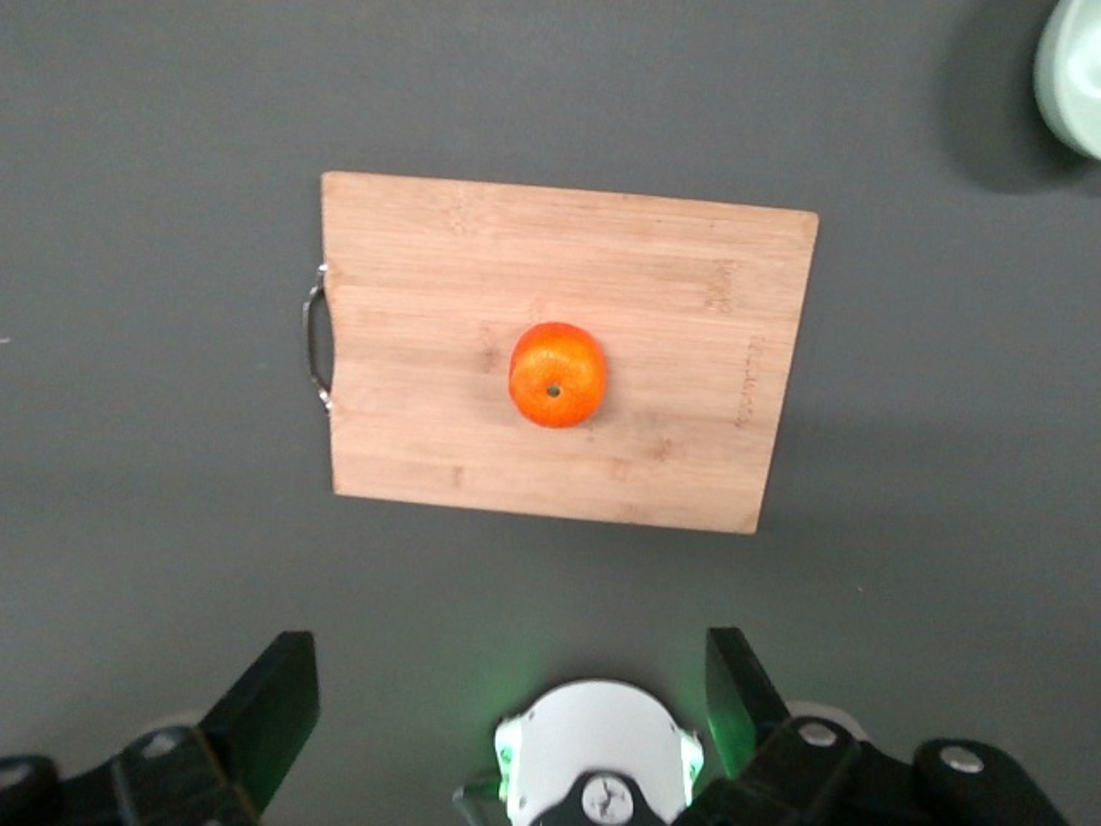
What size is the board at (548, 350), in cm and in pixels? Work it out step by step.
True span: about 32.5 cm
Edges: (333, 332), (787, 372)
Span in pixels = sqrt((787 - 333)^2 + (372 - 332)^2) = 456 px
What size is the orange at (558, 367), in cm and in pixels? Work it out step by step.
True span: about 6.9 cm
Edges: (558, 322), (558, 427)
Span in pixels = 427 - 322 = 105 px
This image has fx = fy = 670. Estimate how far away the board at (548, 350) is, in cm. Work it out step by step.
Distance from the camera = focal length * true span / span in pixels = 670 * 32.5 / 456 = 47.8 cm
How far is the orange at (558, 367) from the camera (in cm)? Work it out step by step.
Distance from the camera = focal length * true span / span in pixels = 670 * 6.9 / 105 = 44.0 cm
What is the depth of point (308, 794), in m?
0.640
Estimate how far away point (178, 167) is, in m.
0.455
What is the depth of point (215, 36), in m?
0.428
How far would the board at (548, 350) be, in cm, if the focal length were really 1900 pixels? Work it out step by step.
Distance from the camera = focal length * true span / span in pixels = 1900 * 32.5 / 456 = 135.4 cm
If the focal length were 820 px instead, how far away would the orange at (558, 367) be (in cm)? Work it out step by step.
Distance from the camera = focal length * true span / span in pixels = 820 * 6.9 / 105 = 53.9 cm
